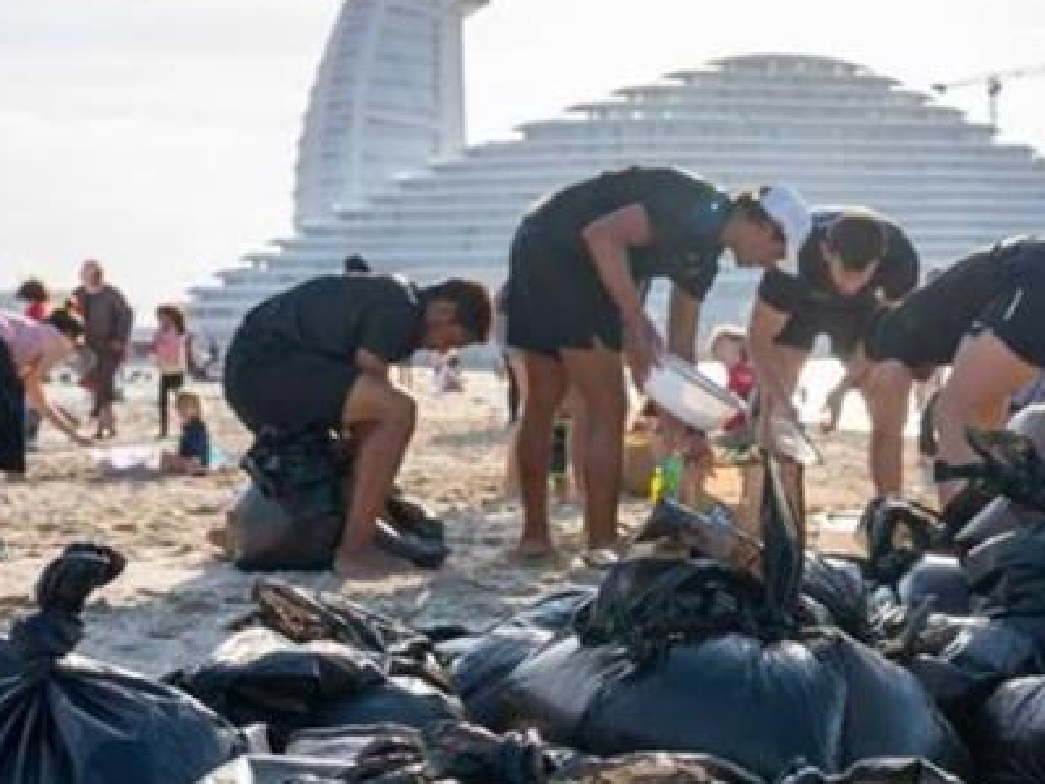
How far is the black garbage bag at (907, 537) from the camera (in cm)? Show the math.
Endpoints: (894, 498), (894, 586)
True size ~ 17.9 cm
Size in the image = 586 - 498 = 88 px
Focal length ~ 1820 px
Depth = focal length * true size / size in the image = 1820 * 17.9 / 88 = 370.2 cm
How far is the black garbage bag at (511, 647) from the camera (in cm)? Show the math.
Endpoints: (440, 663), (593, 591)
True size ~ 26.4 cm
Size in the image = sqrt((593 - 440)**2 + (663 - 591)**2) = 169 px
Depth = focal length * true size / size in the image = 1820 * 26.4 / 169 = 284.3 cm
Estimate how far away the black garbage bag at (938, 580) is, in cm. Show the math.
Endpoints: (896, 584), (970, 584)
True size ~ 13.4 cm
Size in the image = 970 - 896 = 74 px
Depth = focal length * true size / size in the image = 1820 * 13.4 / 74 = 329.6 cm
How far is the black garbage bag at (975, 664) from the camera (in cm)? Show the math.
Endpoints: (913, 616), (984, 700)
True size ~ 17.1 cm
Size in the image = sqrt((984 - 913)**2 + (700 - 616)**2) = 110 px
Depth = focal length * true size / size in the image = 1820 * 17.1 / 110 = 282.9 cm
